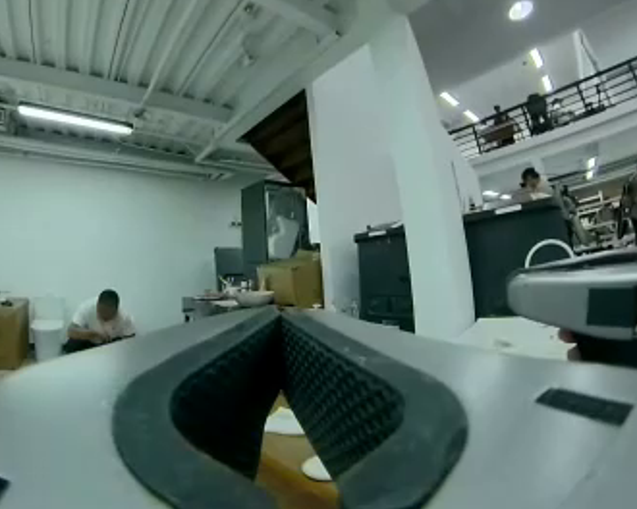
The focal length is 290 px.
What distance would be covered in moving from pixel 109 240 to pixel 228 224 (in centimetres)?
183.1

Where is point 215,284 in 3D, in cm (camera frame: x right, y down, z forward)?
(-153.3, 49.7, 432.4)

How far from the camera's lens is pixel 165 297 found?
12.386 feet

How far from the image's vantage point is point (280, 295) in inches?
87.48

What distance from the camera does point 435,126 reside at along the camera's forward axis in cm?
140.3

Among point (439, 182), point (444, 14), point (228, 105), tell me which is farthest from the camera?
point (444, 14)

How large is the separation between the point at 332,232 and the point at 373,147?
1053 mm

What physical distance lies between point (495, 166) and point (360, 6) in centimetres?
580.9

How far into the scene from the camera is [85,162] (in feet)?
9.64

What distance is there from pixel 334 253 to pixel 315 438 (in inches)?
82.01

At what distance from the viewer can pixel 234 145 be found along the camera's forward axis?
3.33 metres

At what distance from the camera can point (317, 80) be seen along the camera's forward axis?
2202 millimetres

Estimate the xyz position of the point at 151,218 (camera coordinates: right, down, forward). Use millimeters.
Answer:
(-2305, -404, 3643)

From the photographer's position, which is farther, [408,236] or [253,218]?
[253,218]

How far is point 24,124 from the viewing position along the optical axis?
2.30 m

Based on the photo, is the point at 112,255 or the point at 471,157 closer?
the point at 112,255

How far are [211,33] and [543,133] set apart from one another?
22.126 feet

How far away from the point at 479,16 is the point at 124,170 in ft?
19.77

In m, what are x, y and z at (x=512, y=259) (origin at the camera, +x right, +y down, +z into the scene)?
(0.959, 0.067, 1.381)

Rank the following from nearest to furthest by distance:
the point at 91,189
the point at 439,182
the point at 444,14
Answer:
the point at 439,182 < the point at 91,189 < the point at 444,14

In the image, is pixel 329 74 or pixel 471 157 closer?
pixel 329 74

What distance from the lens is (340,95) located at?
239.2 cm

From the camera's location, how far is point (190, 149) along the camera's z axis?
3596 millimetres
